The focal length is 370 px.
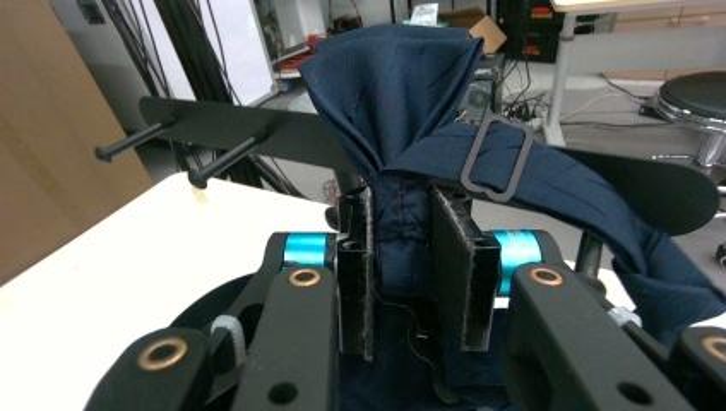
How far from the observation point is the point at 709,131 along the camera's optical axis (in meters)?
0.89

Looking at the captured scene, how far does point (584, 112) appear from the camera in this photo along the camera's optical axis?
1833 mm

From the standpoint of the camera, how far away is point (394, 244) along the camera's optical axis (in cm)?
10.4

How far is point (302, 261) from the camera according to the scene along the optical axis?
3.21 inches

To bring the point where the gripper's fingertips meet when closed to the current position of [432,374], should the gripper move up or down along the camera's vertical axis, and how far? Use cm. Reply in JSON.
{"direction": "down", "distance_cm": 4.0}

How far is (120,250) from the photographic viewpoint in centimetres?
41.5

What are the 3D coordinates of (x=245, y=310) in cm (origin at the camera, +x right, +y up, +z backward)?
(-2.2, -2.0, -7.0)

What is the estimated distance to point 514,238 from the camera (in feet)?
0.26

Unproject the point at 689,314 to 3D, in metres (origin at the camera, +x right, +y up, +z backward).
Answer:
(0.073, -0.025, -0.083)

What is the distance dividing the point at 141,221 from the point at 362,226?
18.20 inches

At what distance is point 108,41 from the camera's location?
5.444 ft

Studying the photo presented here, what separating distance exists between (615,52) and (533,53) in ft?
3.57

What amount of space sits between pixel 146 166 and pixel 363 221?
2269 mm

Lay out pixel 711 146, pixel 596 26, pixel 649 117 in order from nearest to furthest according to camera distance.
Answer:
pixel 711 146 < pixel 649 117 < pixel 596 26

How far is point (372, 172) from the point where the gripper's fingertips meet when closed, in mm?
18

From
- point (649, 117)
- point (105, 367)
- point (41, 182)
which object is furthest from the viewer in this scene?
point (649, 117)

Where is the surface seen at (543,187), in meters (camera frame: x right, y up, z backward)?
(0.044, 0.004, -0.090)

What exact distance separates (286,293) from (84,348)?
0.35 metres

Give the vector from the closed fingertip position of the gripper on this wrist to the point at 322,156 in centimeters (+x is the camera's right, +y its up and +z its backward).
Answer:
(-2.5, 2.7, -4.3)

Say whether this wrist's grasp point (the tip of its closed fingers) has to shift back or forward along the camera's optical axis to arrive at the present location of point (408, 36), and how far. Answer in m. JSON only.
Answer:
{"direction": "forward", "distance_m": 0.024}

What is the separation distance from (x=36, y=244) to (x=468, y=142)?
192.7 centimetres

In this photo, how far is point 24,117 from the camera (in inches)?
52.99

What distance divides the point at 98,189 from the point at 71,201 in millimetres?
112

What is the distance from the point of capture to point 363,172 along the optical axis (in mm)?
120

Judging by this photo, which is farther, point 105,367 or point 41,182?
point 41,182

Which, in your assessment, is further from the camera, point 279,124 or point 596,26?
point 596,26

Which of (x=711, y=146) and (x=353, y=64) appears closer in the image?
(x=353, y=64)
